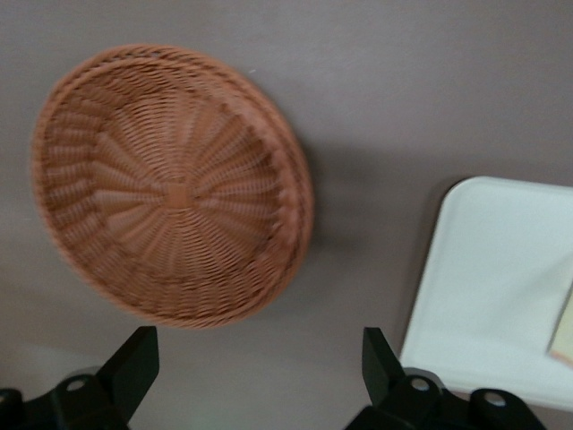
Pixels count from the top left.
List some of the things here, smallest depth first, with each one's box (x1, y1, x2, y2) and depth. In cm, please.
- brown wicker basket: [32, 45, 313, 328]; 38.4 cm
- white plastic tray: [401, 177, 573, 410]; 38.7 cm

